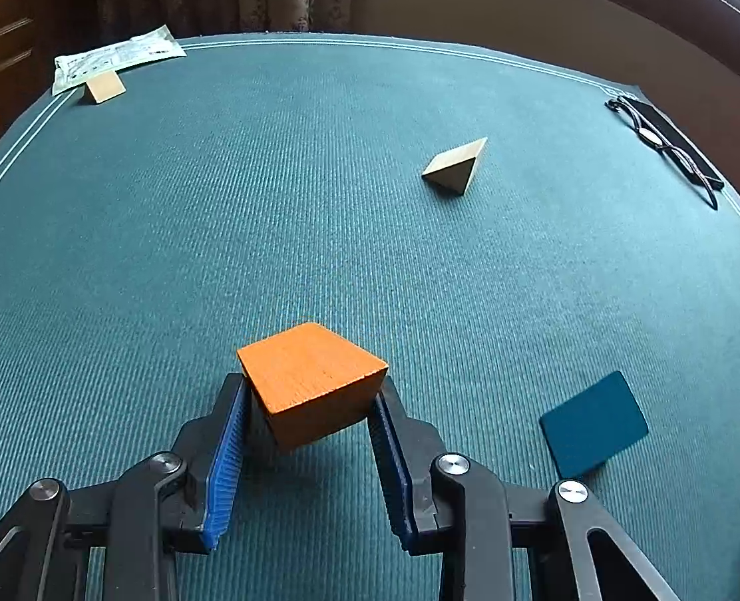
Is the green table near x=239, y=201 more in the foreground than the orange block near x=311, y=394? No.
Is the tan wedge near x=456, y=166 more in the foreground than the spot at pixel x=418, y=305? No.
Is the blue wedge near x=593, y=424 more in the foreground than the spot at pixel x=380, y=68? Yes.
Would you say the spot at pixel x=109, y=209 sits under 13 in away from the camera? Yes.
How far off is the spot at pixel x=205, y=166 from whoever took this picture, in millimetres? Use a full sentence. Seen from the camera, the spot at pixel x=205, y=166 lies at a depth of 219 mm.
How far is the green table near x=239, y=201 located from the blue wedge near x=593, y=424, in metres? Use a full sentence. From the green table near x=239, y=201 to the blue wedge near x=593, y=424 it is 0.196 m.
